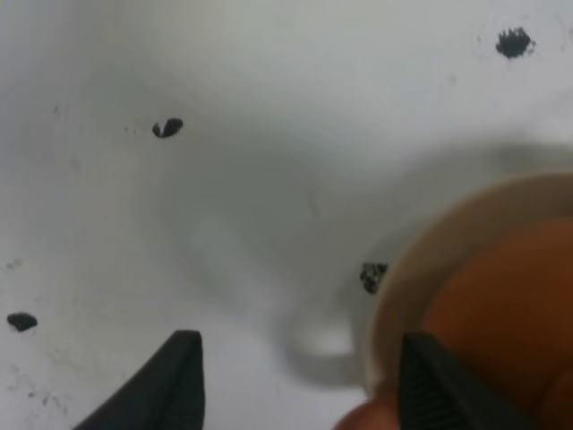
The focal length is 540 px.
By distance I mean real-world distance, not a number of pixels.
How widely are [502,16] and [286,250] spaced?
91mm

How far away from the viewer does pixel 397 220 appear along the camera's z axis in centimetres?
15.9

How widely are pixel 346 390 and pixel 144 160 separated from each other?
91 mm

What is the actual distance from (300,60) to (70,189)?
0.079 metres

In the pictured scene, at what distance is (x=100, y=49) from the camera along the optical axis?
16.3cm

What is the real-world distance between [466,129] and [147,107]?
0.094 m

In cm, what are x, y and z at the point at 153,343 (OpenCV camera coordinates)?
(-4.0, 4.0, 16.6)

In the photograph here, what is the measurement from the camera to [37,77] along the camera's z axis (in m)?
0.164

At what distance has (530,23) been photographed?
155mm

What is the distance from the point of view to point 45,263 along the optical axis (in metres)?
0.165

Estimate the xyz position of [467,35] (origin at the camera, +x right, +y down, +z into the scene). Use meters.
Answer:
(0.052, -0.050, 0.156)

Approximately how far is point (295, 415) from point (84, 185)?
0.305ft

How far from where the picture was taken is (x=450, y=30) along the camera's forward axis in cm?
15.7

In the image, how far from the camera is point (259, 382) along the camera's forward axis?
6.45 inches

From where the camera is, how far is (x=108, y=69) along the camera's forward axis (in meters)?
0.164

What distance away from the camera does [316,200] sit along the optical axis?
16.1 centimetres

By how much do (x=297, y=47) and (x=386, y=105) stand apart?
3.1 cm

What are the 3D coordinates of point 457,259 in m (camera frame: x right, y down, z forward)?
(0.049, 0.013, 0.156)
